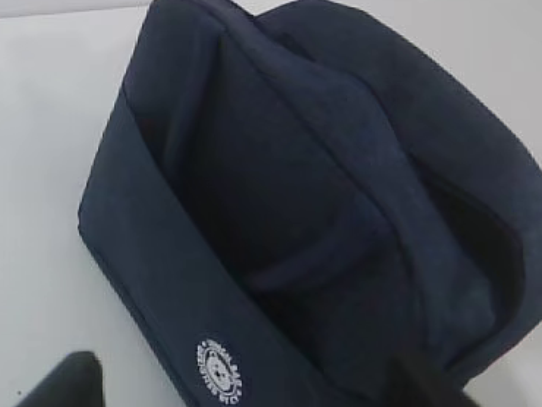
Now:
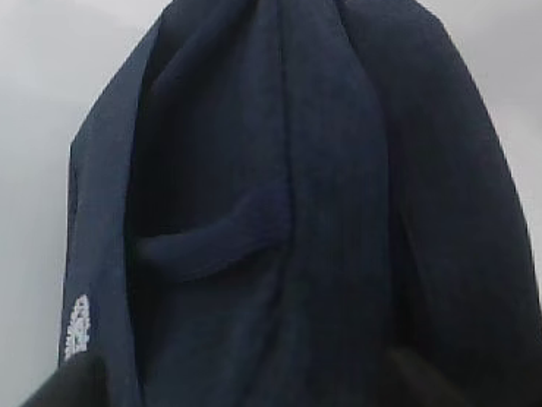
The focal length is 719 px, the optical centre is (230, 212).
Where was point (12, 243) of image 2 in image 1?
[77, 302]
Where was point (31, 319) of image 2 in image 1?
hidden
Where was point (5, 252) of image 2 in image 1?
[70, 309]
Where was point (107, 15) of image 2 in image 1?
hidden
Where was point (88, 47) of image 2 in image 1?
hidden
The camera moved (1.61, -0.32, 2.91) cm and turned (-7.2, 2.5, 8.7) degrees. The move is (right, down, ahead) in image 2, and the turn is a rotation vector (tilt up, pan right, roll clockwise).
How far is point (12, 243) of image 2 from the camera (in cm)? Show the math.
Match in image 1: (77, 302)
Lens distortion: small
Without the rotation = (77, 302) rotated by (7.2, -2.5, -8.7) degrees = (54, 236)
Shift in x = 54 − 12 = 42 px
Pixels from centre = 54 − 230 = -176 px
Depth = (focal length × move right − pixels from centre × move ahead) / shift = (719 × 1.61 − (-176) × 2.91) / 42 = (1157.59 − (-512.16)) / 42 = 1669.75 / 42 = 39.8 cm
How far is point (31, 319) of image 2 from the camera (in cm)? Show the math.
Match in image 1: hidden, so can't triangulate
Estimated depth ≈ 37.7 cm
